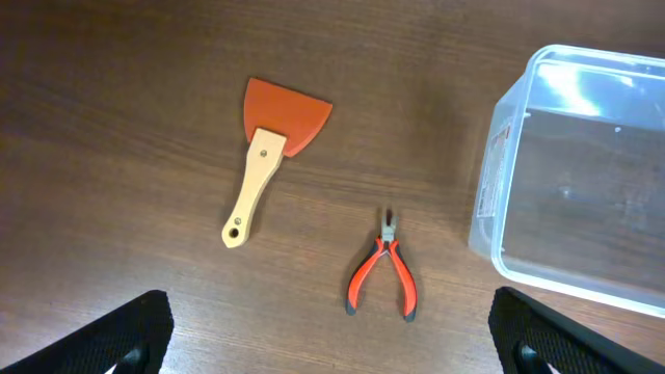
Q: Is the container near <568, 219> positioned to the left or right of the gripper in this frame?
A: I'd say right.
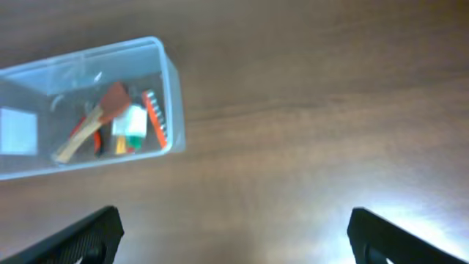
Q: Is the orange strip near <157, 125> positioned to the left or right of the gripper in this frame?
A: I'd say left.
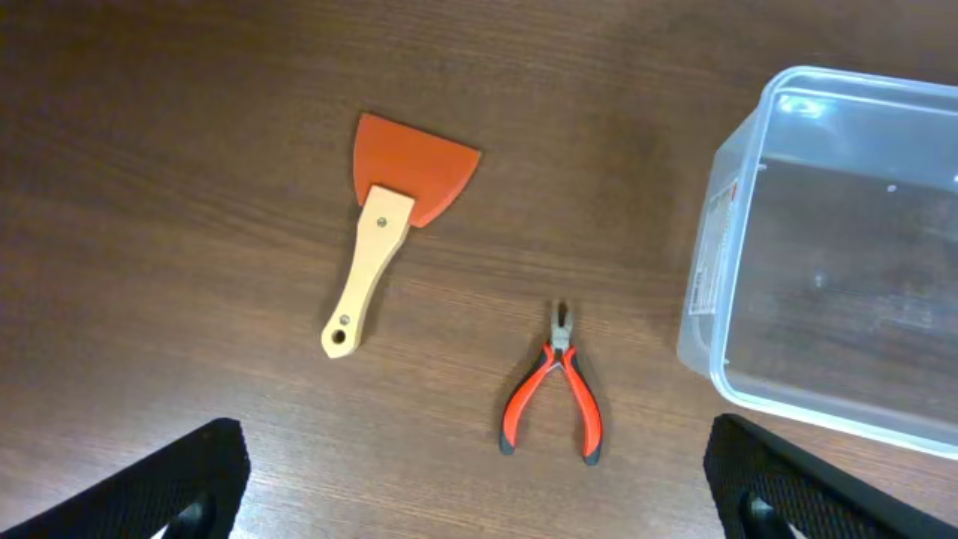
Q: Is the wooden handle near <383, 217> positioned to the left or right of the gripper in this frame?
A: I'd say left.
